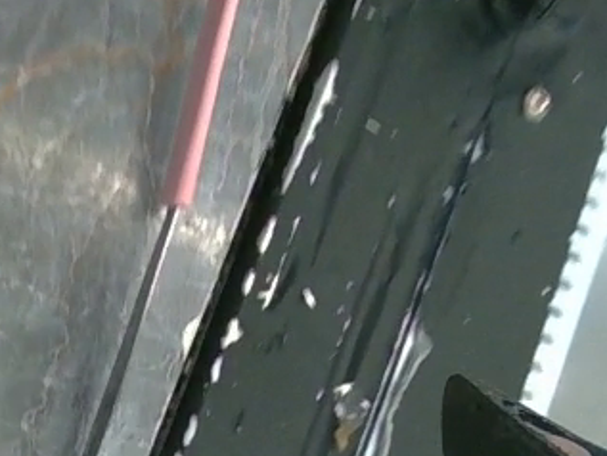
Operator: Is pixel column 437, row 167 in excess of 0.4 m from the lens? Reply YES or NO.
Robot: NO
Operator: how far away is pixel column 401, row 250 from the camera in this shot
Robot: Somewhere near 0.289 m.
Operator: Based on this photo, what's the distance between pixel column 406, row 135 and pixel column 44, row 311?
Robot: Approximately 0.136 m.
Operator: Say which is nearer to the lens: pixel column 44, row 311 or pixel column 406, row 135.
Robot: Pixel column 44, row 311, by the look of it.
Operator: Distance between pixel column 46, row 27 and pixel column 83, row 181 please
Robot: Around 0.046 m.
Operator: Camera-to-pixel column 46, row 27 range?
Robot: Estimated at 0.242 m.
